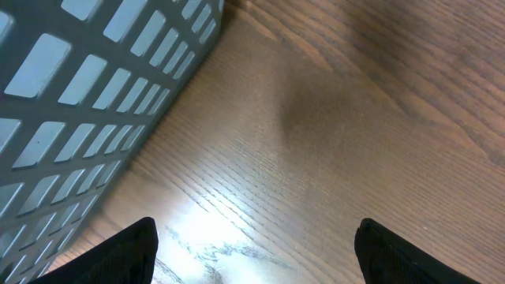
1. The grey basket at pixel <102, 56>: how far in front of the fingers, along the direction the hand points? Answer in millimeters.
around 54 mm
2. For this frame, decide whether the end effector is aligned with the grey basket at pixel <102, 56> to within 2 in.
no
